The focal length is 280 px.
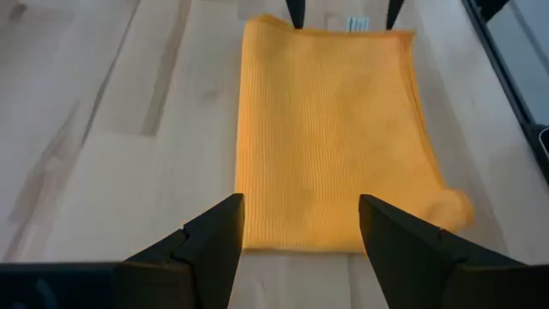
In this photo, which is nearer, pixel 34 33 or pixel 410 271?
pixel 410 271

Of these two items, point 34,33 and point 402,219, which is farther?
point 34,33

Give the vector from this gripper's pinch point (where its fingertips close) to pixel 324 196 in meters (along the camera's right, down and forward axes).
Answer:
(0.023, 0.008, 0.082)

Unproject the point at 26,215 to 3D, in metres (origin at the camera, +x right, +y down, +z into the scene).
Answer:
(-0.142, 0.033, 0.156)

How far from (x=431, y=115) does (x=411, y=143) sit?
1.82 inches

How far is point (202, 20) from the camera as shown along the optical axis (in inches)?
9.95

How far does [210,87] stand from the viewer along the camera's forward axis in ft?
0.72

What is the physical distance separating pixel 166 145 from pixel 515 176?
0.28 m

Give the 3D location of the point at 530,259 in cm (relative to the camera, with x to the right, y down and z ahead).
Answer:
(18.2, 7.4, 19.8)

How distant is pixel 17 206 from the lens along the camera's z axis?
0.515 ft

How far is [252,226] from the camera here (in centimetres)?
17.4

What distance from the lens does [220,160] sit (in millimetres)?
192

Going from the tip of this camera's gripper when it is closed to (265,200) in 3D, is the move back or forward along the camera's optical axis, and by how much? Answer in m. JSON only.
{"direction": "forward", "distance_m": 0.074}

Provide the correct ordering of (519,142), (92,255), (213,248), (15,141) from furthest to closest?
(519,142) → (15,141) → (92,255) → (213,248)

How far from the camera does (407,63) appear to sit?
255 millimetres

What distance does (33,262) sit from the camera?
150 mm

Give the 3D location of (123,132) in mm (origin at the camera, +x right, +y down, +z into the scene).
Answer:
(-105, -17, 189)

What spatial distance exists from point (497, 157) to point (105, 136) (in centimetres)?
31.1

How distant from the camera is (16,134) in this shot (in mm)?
176

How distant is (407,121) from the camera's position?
23.4 cm

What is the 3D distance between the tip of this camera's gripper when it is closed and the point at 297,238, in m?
0.07

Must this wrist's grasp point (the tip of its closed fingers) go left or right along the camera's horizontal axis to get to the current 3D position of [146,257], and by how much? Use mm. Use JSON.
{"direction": "left", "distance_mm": 38}

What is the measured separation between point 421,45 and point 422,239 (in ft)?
0.94

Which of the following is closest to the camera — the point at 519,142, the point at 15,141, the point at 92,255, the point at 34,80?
the point at 92,255

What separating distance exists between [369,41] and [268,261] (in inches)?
8.49

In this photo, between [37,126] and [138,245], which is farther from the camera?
[37,126]
